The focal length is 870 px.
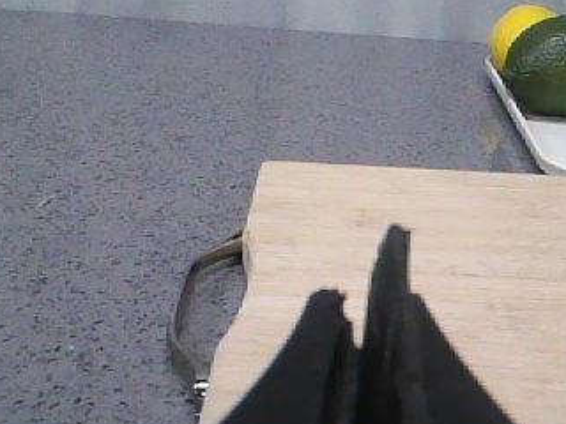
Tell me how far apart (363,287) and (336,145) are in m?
0.19

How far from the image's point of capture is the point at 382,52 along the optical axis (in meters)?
0.70

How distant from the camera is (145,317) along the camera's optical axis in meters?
0.32

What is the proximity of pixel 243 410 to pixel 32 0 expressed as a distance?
0.73m

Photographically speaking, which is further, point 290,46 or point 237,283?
point 290,46

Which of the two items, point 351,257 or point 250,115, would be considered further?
point 250,115

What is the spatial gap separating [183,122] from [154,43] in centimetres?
19.3

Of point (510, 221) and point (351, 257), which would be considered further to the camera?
point (510, 221)

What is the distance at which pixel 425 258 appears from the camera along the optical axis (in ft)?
1.07

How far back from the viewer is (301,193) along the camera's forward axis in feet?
1.25

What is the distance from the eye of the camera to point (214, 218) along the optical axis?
39.3 centimetres

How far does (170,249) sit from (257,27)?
43.7 cm

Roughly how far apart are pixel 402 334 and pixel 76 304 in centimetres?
23.9

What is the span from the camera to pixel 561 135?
0.51m

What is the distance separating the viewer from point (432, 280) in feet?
1.02

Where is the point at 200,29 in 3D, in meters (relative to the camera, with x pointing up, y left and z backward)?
(0.155, 0.070, -0.739)

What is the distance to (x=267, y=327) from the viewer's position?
27.9cm

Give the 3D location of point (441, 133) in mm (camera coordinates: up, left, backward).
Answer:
(47, -95, -512)

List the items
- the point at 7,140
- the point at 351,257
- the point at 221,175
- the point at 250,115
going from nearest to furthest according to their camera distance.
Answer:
the point at 351,257, the point at 221,175, the point at 7,140, the point at 250,115

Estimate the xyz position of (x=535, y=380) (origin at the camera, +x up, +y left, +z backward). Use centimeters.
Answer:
(-5.0, -7.5, -25.7)

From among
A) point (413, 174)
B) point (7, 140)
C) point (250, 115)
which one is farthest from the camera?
point (250, 115)

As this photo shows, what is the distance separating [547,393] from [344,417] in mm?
174

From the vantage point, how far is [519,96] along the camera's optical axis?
53.3 centimetres
